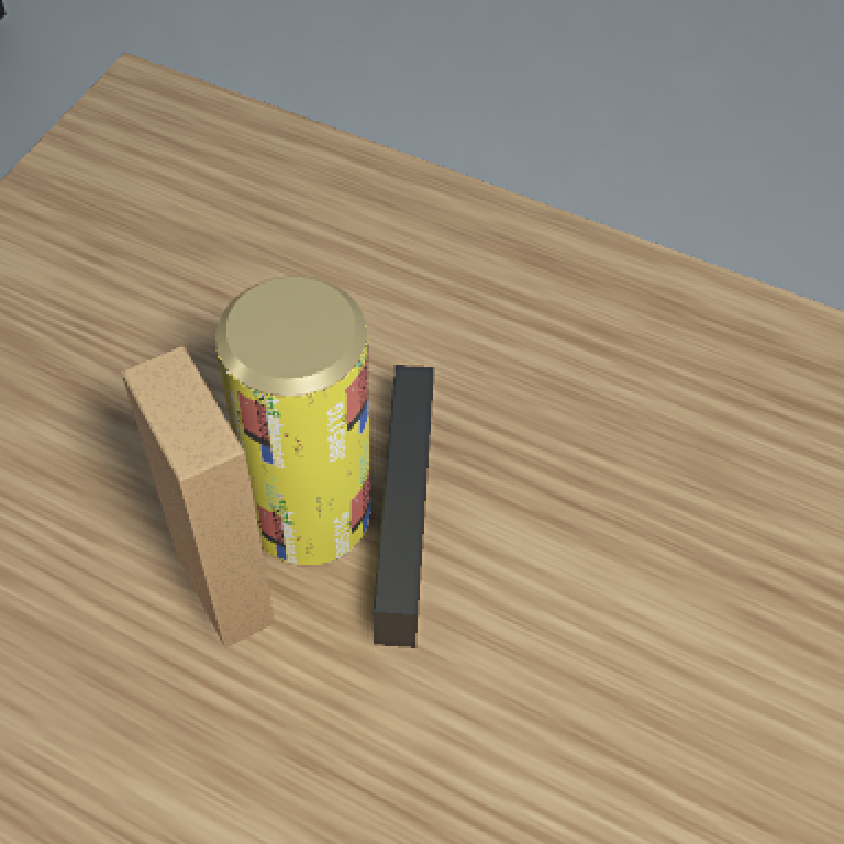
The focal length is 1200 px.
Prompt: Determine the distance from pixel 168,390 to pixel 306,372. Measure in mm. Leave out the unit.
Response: 47

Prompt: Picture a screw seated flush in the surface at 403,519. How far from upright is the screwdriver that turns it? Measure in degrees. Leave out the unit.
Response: 0

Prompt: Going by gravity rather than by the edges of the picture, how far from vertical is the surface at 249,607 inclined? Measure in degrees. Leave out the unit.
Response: 0

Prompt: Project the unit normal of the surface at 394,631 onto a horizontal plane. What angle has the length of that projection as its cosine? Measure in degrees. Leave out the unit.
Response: 0

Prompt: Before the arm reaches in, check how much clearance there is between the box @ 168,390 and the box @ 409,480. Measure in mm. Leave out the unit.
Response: 41

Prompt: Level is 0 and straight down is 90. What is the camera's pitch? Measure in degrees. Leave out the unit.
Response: 56

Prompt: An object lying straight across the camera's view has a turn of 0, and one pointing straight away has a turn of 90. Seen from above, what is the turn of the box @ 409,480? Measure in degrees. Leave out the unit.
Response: 87

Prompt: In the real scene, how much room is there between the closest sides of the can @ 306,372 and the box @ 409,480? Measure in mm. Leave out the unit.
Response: 6

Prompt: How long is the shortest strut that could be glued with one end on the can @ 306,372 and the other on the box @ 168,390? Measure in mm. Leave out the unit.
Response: 9

